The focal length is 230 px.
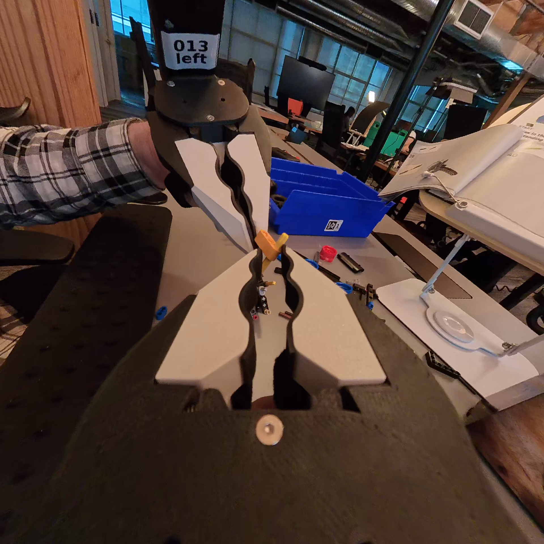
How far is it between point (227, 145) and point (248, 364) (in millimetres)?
166

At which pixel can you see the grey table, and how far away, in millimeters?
[206, 235], 414 millimeters

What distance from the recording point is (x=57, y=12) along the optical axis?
40.7 cm

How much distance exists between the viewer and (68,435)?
15.3cm

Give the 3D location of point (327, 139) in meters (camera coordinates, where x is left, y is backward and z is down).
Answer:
(-0.637, -2.610, -1.515)

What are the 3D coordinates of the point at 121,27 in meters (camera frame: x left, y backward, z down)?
(2.895, -4.404, -4.710)

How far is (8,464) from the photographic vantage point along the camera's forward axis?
0.448 ft

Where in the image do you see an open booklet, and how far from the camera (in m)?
(471, 165), 0.320 m

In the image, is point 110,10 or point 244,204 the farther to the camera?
point 110,10

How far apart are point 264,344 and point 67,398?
0.175 m

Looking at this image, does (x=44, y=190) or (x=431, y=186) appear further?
(x=431, y=186)

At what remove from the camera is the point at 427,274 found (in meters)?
0.518

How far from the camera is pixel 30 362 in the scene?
0.179m

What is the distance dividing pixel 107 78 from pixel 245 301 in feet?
20.648

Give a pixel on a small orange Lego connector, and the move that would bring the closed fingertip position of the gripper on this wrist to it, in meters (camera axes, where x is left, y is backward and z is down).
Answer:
(266,242), offset (0.004, 0.008, -0.004)

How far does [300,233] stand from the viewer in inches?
19.89

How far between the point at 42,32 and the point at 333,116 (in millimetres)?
2536

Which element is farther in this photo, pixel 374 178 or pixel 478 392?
pixel 374 178

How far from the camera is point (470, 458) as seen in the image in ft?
0.160

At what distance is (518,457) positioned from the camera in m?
0.204
